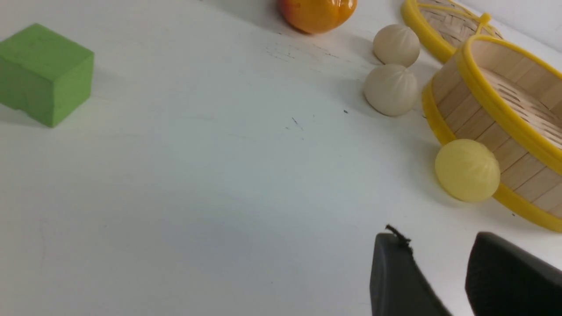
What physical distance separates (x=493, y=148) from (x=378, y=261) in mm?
292

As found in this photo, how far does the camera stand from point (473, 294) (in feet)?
0.362

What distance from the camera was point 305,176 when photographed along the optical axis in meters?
0.276

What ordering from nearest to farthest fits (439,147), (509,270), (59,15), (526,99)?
(509,270) < (59,15) < (439,147) < (526,99)

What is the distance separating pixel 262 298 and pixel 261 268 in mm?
17

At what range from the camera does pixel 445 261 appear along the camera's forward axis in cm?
27.9

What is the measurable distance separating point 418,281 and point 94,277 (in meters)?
0.147

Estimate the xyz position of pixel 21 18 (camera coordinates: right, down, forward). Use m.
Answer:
(-0.174, -0.096, 0.263)

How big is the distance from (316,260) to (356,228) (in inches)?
1.75

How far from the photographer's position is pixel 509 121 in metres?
0.335

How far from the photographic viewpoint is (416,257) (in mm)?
270

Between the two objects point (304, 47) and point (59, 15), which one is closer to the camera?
point (59, 15)

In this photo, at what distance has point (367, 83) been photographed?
368 mm

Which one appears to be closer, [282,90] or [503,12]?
[282,90]

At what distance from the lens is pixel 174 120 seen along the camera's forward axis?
0.259m

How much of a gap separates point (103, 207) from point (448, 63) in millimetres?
372

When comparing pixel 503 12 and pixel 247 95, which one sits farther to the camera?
pixel 503 12

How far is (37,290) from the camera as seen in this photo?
6.54 inches

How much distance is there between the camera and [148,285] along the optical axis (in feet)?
0.610

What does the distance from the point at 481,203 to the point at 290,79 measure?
19.9 cm

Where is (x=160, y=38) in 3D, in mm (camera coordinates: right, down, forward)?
(-95, -96, 308)

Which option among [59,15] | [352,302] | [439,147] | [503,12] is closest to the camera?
[352,302]

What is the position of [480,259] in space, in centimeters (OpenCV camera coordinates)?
(5.3, 2.6, 10.7)
